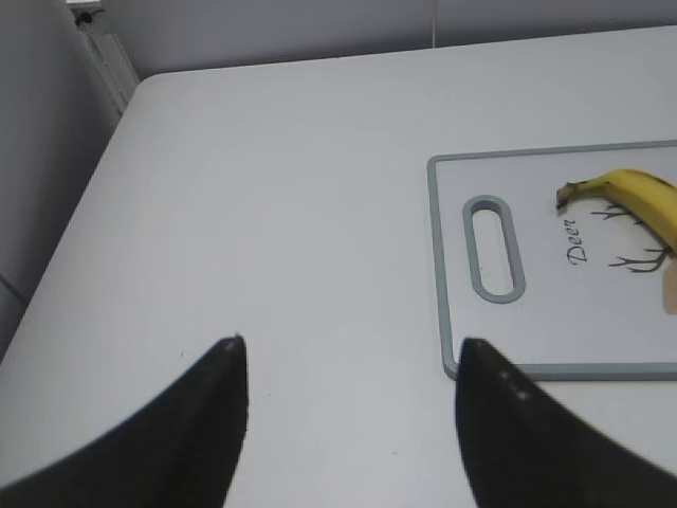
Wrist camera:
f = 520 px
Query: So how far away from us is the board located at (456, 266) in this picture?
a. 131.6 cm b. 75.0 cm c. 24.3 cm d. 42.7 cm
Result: d
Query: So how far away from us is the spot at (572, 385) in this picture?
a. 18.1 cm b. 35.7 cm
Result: b
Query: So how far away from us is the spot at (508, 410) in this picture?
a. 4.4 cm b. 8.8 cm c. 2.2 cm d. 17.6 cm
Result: b
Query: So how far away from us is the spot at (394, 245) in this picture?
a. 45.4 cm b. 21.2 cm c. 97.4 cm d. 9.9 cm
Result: a
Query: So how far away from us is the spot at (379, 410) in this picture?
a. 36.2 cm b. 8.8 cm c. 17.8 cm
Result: a
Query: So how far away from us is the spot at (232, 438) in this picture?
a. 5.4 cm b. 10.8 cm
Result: b
